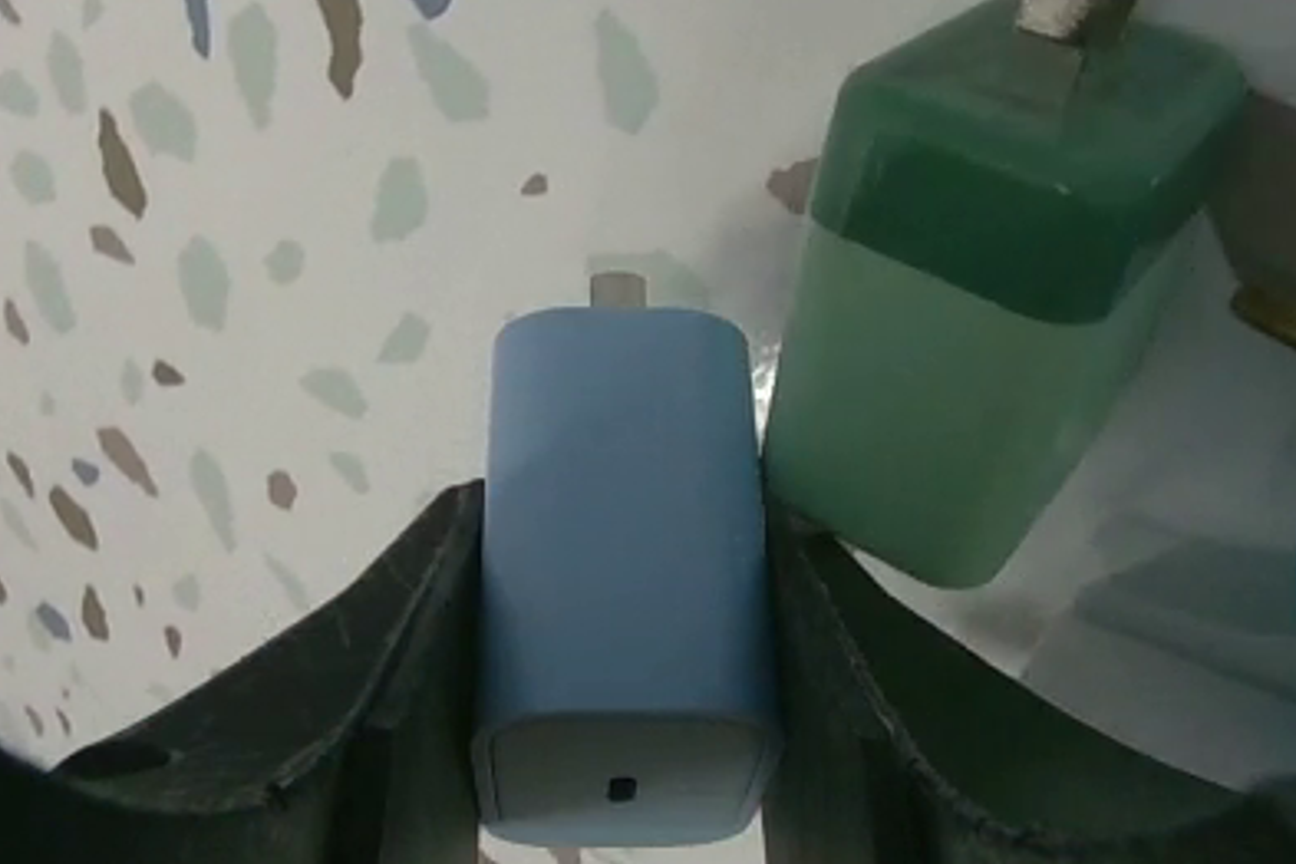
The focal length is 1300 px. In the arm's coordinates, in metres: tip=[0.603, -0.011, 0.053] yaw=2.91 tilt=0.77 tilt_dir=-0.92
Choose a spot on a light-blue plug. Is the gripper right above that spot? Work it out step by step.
Light-blue plug: at (618, 562)
Going straight down, the gripper lands at: (778, 418)
Error right in the image ≈ 0.014 m, ignoring height (the point only appears left of the landing spot because of the viewpoint)
Error up in the image ≈ 0.010 m, ignoring height (the point only appears below the landing spot because of the viewpoint)
Image right, in the arm's axes = (cos(yaw), sin(yaw)) = (cos(2.91), sin(2.91)) = (-0.973, 0.230)
Image up, in the arm's axes = (-sin(yaw), cos(yaw)) = (-0.230, -0.973)
Move = error right · image right + error up · image up = 0.014 · (-0.973, 0.230) + 0.010 · (-0.230, -0.973) = (-0.016, -0.007) m
New position = tip + move = (0.603, -0.011) + (-0.016, -0.007) = (0.587, -0.018) m
Distance to move = √((-0.016)² + (-0.007)²) = 0.017 m
Lined up (within 0.02 m)? 0.017 < 0.02, so yes
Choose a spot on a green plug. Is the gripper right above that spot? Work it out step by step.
Green plug: at (997, 298)
Going straight down, the gripper lands at: (778, 418)
Error right in the image ≈ 0.043 m
Error up in the image ≈ 0.040 m
Image right, in the arm's axes = (cos(yaw), sin(yaw)) = (cos(2.91), sin(2.91)) = (-0.973, 0.230)
Image up, in the arm's axes = (-sin(yaw), cos(yaw)) = (-0.230, -0.973)
Move = error right · image right + error up · image up = 0.043 · (-0.973, 0.230) + 0.040 · (-0.230, -0.973) = (-0.051, -0.029) m
New position = tip + move = (0.603, -0.011) + (-0.051, -0.029) = (0.552, -0.040) m
Distance to move = √((-0.051)² + (-0.029)²) = 0.059 m
Lined up (within 0.02 m)? 0.059 ≥ 0.02, so no
